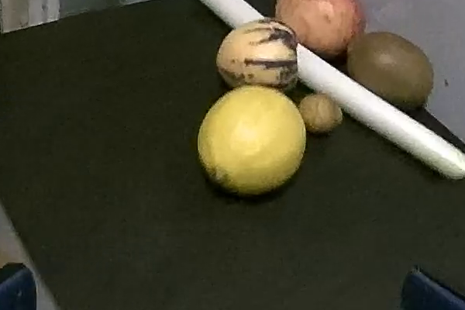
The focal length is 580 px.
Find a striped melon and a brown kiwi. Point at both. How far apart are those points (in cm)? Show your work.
Striped melon: pixel (259, 54), depth ≈ 35.1 cm
Brown kiwi: pixel (390, 67), depth ≈ 37.6 cm
Offset in the image plane ≈ 9.1 cm
Depth offset = 37.6 − 35.1 = 2.5 cm
Straight-line distance = √(offset in the image plane² + depth offset²) = √(9.1² + 2.5²) = 9.4 cm
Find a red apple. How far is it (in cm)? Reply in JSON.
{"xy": [321, 15], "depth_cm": 40.1}
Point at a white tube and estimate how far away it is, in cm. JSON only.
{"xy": [331, 74], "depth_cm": 38.1}
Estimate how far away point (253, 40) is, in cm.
35.4
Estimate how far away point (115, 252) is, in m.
0.274
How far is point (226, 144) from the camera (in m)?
0.287
